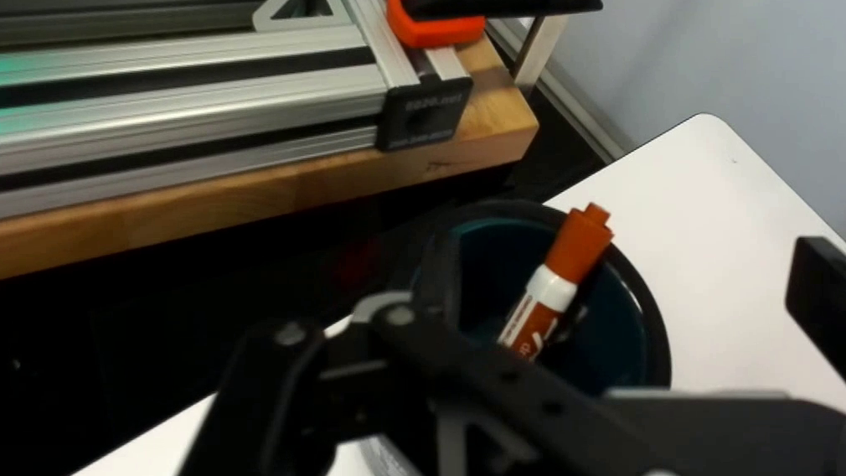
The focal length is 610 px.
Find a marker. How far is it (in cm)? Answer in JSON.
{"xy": [581, 243], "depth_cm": 21.5}
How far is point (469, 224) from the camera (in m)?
0.226
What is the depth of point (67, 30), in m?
0.241
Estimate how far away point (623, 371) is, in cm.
22.3
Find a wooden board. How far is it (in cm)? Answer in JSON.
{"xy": [30, 243], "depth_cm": 20.8}
